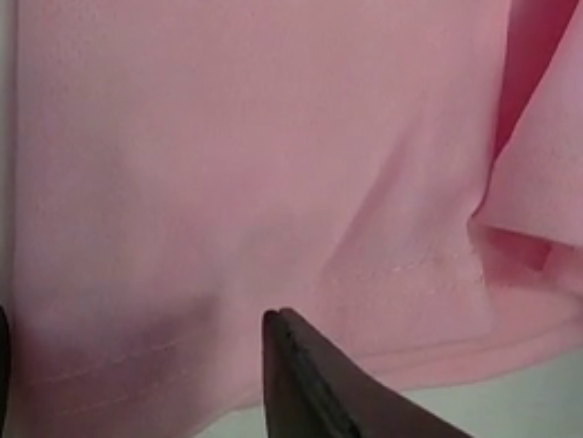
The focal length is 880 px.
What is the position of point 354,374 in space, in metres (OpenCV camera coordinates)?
(0.007, 0.019, 0.110)

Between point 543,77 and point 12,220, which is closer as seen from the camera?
point 12,220

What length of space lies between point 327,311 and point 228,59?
6.1cm

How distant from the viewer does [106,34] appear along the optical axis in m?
0.141

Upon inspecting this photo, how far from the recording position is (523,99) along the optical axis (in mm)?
216

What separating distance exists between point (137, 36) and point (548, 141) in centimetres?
10.0

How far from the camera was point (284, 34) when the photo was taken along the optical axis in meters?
0.166

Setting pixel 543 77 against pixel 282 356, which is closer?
pixel 282 356

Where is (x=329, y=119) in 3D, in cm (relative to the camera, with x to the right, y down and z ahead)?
(0.7, -2.0, 17.8)

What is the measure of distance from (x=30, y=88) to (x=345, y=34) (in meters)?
0.067

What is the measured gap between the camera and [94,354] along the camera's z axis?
153 mm

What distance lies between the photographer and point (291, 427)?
11.6 cm

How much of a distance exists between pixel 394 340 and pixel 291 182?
0.165 ft

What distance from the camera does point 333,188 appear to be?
0.595 ft

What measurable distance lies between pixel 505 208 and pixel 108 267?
0.097 metres

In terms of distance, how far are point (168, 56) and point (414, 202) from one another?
0.072 meters

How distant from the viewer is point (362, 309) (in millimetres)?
196

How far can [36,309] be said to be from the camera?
0.476ft

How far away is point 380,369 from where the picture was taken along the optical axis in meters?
0.208

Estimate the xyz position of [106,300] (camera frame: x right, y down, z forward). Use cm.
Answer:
(-3.3, 1.4, 15.2)
